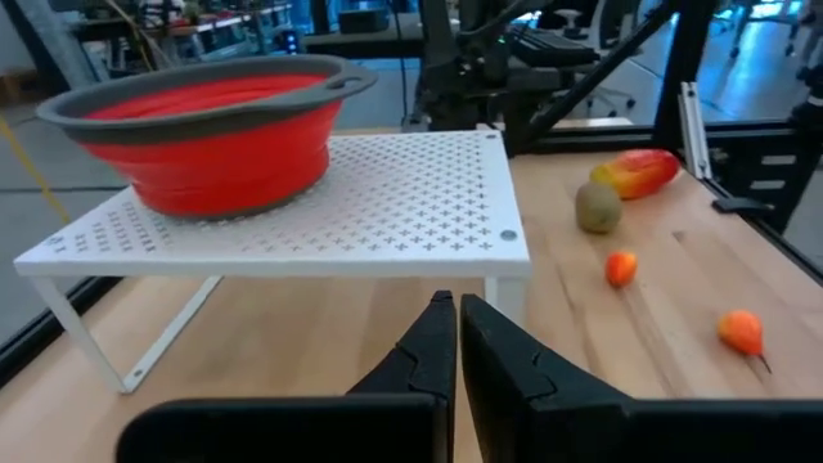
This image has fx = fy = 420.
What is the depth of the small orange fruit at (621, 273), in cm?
40.8
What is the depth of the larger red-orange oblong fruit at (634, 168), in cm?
54.2
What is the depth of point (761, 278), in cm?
39.1
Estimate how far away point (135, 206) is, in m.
0.315
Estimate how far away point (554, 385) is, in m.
0.061
